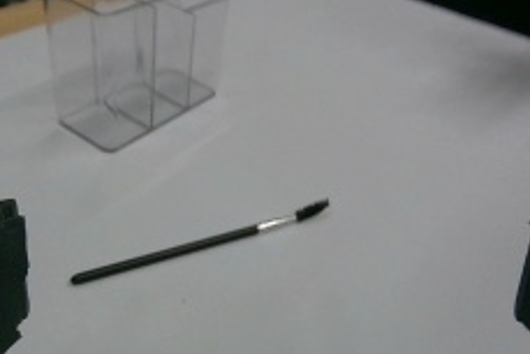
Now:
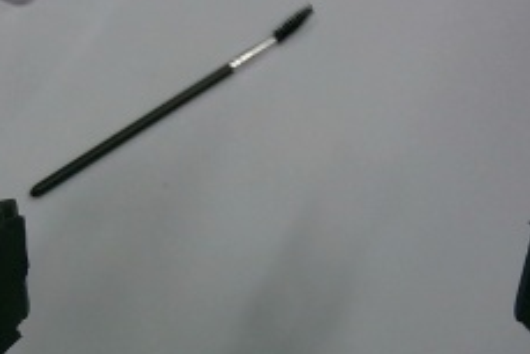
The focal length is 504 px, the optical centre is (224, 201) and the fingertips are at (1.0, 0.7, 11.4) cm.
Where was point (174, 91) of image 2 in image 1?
[207, 235]
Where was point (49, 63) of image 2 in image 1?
[116, 195]
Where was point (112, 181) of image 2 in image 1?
[141, 287]
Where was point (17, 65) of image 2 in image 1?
[91, 191]
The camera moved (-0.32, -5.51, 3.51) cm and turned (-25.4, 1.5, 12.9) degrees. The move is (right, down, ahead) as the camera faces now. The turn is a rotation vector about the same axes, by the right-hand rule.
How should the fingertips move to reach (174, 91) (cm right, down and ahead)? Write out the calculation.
Match in image 1: (207, 235)
Lens distortion: small
Corrected for the turn = (207, 235) rotated by (25.4, -1.5, -12.9) degrees = (174, 9)
Disparity in y = 9 - 91 = -82 px
Pixels from centre = 9 - 201 = -192 px
Depth = (focal length * move down - pixels from centre * move ahead) / disparity = (504 * (-5.51) - (-192) * 3.51) / (-82) = (-2777.04 - (-673.92)) / (-82) = -2103.12 / (-82) = 25.6 cm
Right of the camera = (x - centre x) * depth / focal length = (174 - 224) * 25.6 / 504 = -2.5 cm
Down from the camera = (y - centre y) * depth / focal length = (91 - 201) * 25.6 / 504 = -5.6 cm
Offset = (right, down, depth) - fingertips = (-2.5, -5.6, 25.6) - (1.0, 0.7, 11.4) = (-3.5, -6.3, 14.2) cm
Is that point where the fingertips would close? no
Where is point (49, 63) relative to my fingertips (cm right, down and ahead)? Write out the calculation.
Match in image 1: (116, 195)
Lens distortion: small
Corrected for the turn = (116, 195) rotated by (25.4, -1.5, -12.9) degrees = (65, -14)
Disparity in y = -14 - 63 = -77 px
Pixels from centre = -14 - 201 = -215 px
Depth = (focal length * move down - pixels from centre * move ahead) / disparity = (504 * (-5.51) - (-215) * 3.51) / (-77) = (-2777.04 - (-754.65)) / (-77) = -2022.39 / (-77) = 26.3 cm
Right of the camera = (x - centre x) * depth / focal length = (49 - 224) * 26.3 / 504 = -9.1 cm
Down from the camera = (y - centre y) * depth / focal length = (63 - 201) * 26.3 / 504 = -7.2 cm
Offset = (right, down, depth) - fingertips = (-9.1, -7.2, 26.3) - (1.0, 0.7, 11.4) = (-10.1, -7.9, 14.9) cm
Is that point where the fingertips would close? no
